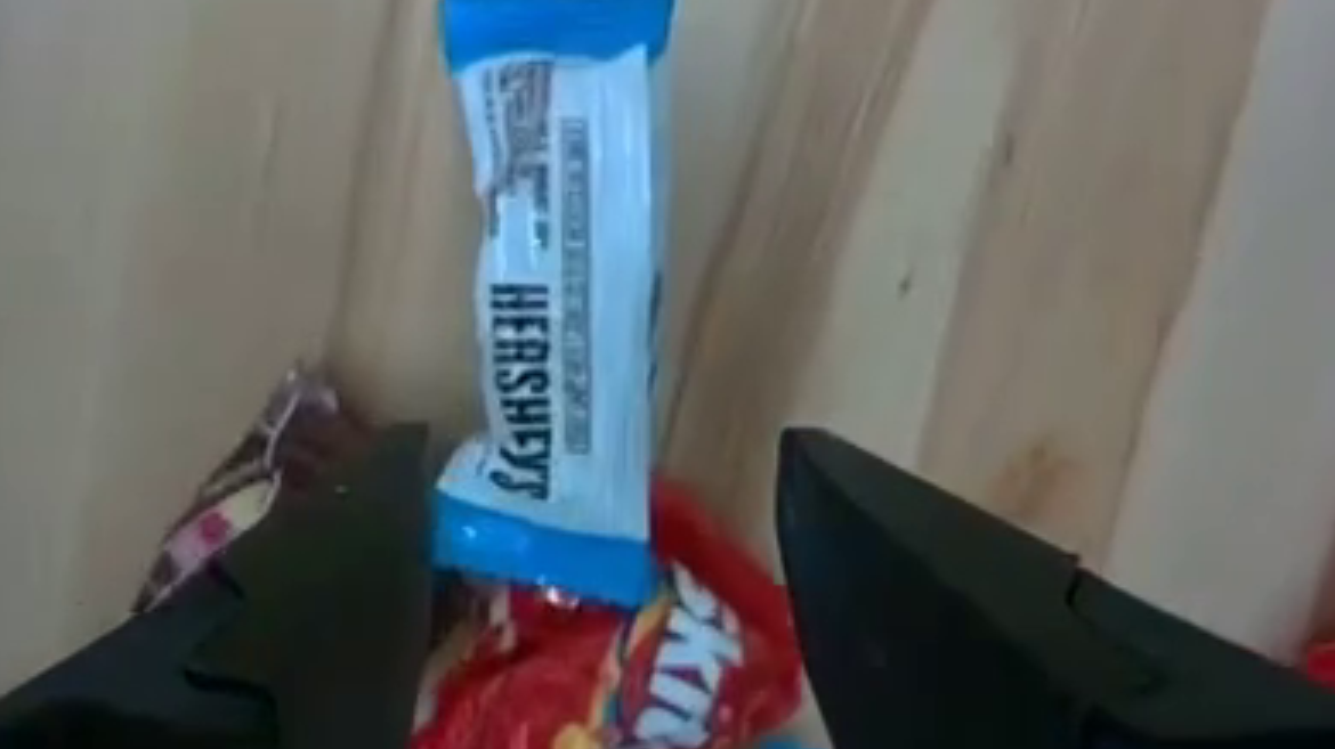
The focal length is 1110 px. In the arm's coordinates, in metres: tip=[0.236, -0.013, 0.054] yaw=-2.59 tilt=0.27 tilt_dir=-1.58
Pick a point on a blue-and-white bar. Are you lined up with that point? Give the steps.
Blue-and-white bar: at (552, 288)
Where the gripper would land: (534, 379)
Offset right in the image ≈ 0.003 m
Offset up in the image ≈ 0.012 m
Image right, in the arm's axes = (cos(yaw), sin(yaw)) = (cos(-2.59), sin(-2.59)) = (-0.852, -0.524)
Image up, in the arm's axes = (-sin(yaw), cos(yaw)) = (0.524, -0.852)
Move = offset right * image right + offset up * image up = 0.003 * (-0.852, -0.524) + 0.012 * (0.524, -0.852) = (0.004, -0.012) m
Target = tip + move = (0.236, -0.013) + (0.004, -0.012) = (0.240, -0.025) m
Length of the move = sqrt(0.004^2 + (-0.012)^2) = 0.013 m
Lined up (within 0.02 m)? 0.013 < 0.02, so yes
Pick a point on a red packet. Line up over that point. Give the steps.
Red packet: at (583, 733)
Where the gripper would land: (534, 379)
Offset right in the image ≈ 0.005 m
Offset up in the image ≈ -0.050 m
Image right, in the arm's axes = (cos(yaw), sin(yaw)) = (cos(-2.59), sin(-2.59)) = (-0.852, -0.524)
Image up, in the arm's axes = (-sin(yaw), cos(yaw)) = (0.524, -0.852)
Move = offset right * image right + offset up * image up = 0.005 * (-0.852, -0.524) + (-0.050) * (0.524, -0.852) = (-0.030, 0.040) m
Target = tip + move = (0.236, -0.013) + (-0.030, 0.040) = (0.206, 0.027) m
Length of the move = sqrt((-0.030)^2 + 0.040^2) = 0.050 m
Lined up already (within 0.02 m)? 0.050 >= 0.02, so no
